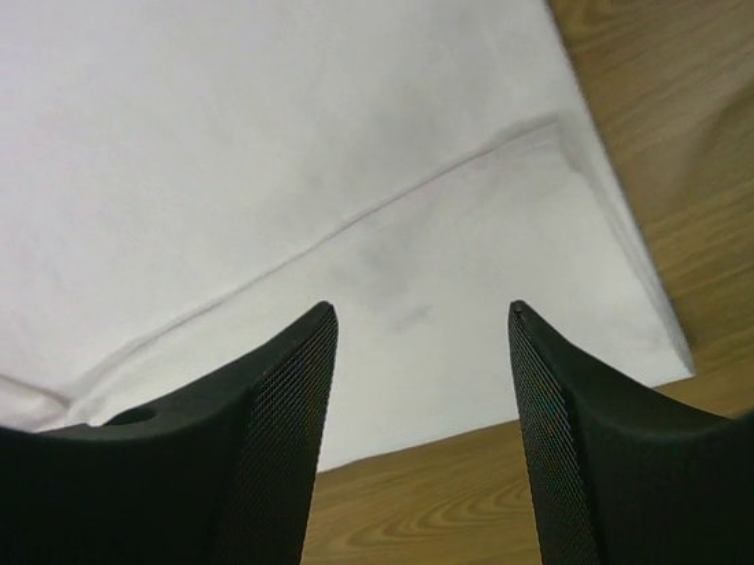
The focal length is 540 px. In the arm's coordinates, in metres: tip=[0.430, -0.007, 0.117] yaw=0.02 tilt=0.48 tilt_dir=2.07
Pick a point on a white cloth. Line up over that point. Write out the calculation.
White cloth: at (228, 81)
Going straight down, the gripper lands at: (480, 188)
Gap right in the image ~ -0.115 m
Gap up in the image ~ 0.044 m
Image right, in the arm's axes = (cos(yaw), sin(yaw)) = (cos(0.02), sin(0.02)) = (1.000, 0.020)
Image up, in the arm's axes = (-sin(yaw), cos(yaw)) = (-0.020, 1.000)
Move = gap right * image right + gap up * image up = -0.115 * (1.000, 0.020) + 0.044 * (-0.020, 1.000) = (-0.116, 0.042) m
New position = tip + move = (0.430, -0.007) + (-0.116, 0.042) = (0.314, 0.035) m
Length of the move = sqrt((-0.116)**2 + 0.042**2) = 0.123 m
Lined up before the move (within 0.02 m)? 0.123 >= 0.02, so no
